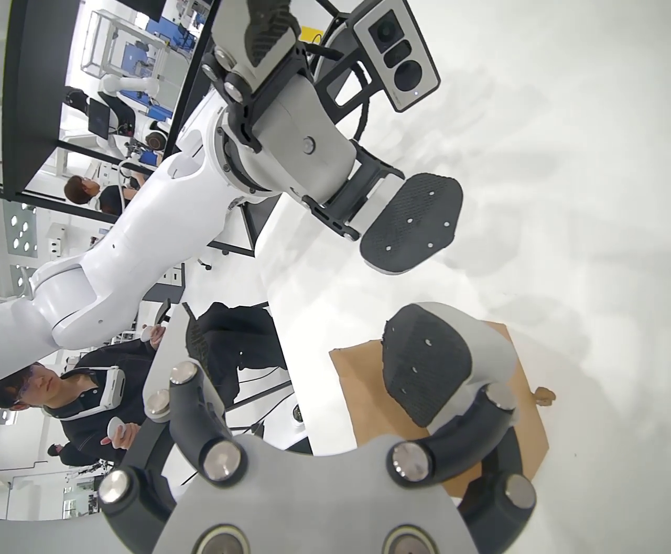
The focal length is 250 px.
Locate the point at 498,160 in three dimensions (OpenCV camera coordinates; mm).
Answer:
(136, -91, 193)

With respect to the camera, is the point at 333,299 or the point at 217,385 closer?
the point at 333,299

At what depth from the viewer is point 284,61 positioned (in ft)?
0.337

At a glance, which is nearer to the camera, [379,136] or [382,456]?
[382,456]

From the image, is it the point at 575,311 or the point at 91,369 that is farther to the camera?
the point at 91,369

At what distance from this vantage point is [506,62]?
0.646 feet

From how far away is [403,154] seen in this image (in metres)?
0.266

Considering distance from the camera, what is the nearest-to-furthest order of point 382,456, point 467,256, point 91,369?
point 382,456
point 467,256
point 91,369

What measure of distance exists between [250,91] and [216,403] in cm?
11.6

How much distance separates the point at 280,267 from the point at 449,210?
0.320 metres

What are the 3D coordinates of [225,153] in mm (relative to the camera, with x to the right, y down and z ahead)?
(-80, -94, 193)

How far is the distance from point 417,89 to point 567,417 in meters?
0.232

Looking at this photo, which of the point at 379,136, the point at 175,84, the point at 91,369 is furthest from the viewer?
the point at 175,84

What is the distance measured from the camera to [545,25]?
0.574ft

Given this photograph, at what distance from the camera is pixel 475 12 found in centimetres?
22.2

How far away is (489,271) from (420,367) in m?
0.136

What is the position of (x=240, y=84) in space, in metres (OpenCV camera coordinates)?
(-0.033, -0.072, 0.093)

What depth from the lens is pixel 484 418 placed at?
0.067 meters

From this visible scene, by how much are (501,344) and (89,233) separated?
5509 mm

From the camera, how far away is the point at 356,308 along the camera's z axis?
0.922ft

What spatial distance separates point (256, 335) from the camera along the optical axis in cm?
94.3

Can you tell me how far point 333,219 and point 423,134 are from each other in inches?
6.87

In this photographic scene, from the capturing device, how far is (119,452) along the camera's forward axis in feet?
2.738
